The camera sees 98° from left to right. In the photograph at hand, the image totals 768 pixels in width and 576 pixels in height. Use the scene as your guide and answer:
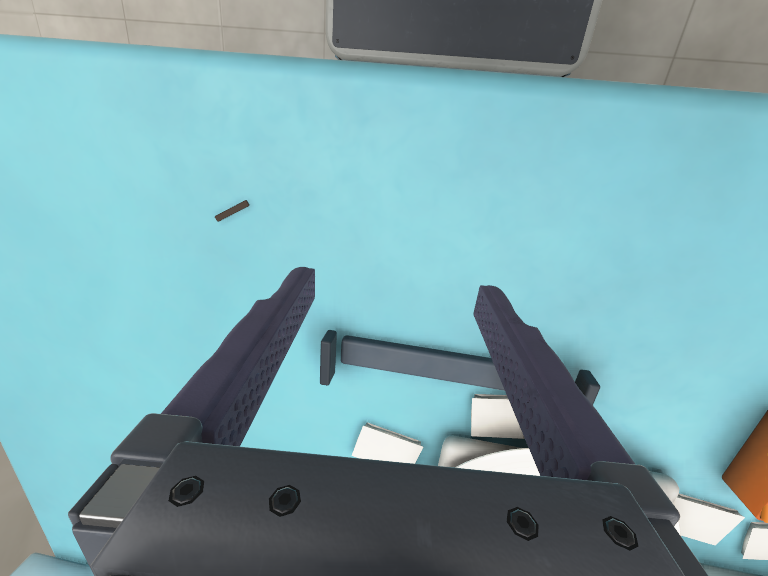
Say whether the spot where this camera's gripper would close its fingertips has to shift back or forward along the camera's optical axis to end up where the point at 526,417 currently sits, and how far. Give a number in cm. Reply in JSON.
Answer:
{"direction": "back", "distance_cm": 6.7}

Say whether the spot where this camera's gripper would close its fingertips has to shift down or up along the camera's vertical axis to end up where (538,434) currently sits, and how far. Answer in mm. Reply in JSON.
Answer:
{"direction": "down", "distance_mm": 39}

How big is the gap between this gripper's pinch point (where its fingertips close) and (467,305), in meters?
0.216

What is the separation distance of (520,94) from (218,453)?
0.334 metres

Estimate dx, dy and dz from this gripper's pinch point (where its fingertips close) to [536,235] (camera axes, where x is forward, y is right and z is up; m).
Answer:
(0.160, 0.144, 0.053)

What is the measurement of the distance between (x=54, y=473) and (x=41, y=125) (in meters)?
0.606

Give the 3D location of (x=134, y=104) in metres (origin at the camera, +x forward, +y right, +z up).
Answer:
(0.336, -0.251, 0.185)

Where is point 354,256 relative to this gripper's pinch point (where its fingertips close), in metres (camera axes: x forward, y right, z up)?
(0.195, -0.038, 0.036)

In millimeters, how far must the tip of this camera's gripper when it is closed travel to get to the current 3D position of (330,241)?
210

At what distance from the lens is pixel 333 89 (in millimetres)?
305

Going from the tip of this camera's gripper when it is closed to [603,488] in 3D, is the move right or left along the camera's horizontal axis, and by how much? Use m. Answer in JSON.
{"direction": "right", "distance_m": 0.032}

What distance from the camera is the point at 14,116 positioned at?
1.178 feet

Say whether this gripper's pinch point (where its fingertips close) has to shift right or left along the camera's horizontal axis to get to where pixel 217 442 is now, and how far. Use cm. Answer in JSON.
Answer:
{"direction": "left", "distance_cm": 4.4}

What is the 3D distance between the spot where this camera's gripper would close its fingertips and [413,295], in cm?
20.4

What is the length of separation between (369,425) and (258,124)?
37.9cm

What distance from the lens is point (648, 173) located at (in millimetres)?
295

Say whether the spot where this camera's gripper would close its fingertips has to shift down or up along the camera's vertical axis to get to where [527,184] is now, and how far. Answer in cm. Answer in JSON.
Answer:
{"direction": "up", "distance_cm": 9.8}

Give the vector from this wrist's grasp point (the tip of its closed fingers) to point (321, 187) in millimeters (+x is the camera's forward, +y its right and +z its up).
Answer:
(172, -70, 104)

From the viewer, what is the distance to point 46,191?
15.26 inches

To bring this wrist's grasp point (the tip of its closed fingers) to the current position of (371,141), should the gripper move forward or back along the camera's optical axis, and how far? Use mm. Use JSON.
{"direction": "forward", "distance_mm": 149}
